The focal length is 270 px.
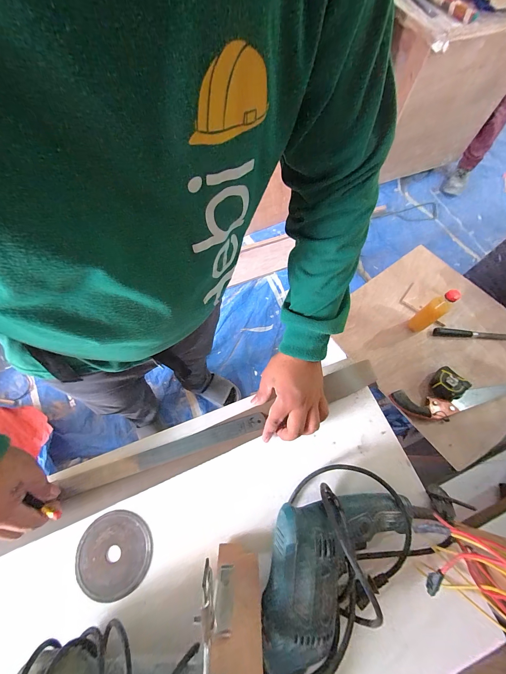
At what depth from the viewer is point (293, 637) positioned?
289 millimetres

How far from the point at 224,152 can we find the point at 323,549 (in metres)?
0.408

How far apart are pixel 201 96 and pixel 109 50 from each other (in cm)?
4.9

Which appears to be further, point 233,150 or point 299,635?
point 299,635

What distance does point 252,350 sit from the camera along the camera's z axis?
131.9 cm

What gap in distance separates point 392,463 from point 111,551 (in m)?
0.422

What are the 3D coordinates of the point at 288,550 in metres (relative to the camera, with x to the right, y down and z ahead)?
(0.041, 0.241, 0.305)

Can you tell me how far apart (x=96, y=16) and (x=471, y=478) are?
967 millimetres

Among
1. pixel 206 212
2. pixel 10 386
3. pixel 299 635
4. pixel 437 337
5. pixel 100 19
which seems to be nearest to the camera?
pixel 100 19

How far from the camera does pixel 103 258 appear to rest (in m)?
0.198

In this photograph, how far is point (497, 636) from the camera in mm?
350

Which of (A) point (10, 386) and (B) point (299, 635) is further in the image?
(A) point (10, 386)

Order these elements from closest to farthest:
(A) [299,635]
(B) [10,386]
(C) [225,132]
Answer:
(C) [225,132] < (A) [299,635] < (B) [10,386]

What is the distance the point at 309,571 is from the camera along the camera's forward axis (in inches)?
11.87

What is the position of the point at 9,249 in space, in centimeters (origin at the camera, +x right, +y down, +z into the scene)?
(-14.4, -5.2, 15.9)

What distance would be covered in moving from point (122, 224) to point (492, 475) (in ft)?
3.116

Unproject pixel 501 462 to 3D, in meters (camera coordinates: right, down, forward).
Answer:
(0.641, 0.324, 0.698)

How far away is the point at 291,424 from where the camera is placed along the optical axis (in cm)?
38.4

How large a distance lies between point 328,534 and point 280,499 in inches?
3.79

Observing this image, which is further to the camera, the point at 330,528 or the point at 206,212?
the point at 330,528

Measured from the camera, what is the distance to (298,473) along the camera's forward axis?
0.412 metres

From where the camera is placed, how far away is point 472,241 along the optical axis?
5.318ft

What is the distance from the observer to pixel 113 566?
36.7 cm
